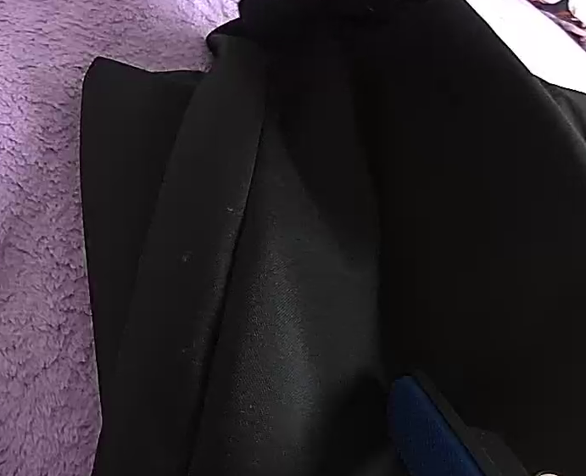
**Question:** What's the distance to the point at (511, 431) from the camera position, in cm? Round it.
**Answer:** 13 cm.

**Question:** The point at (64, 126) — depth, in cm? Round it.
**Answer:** 13 cm.

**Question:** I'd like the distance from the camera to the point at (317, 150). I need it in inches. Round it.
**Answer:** 6 in.

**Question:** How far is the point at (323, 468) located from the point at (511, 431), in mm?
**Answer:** 57 mm.

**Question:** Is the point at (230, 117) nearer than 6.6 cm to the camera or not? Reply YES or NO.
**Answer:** NO.

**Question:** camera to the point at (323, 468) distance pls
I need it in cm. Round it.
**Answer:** 11 cm.

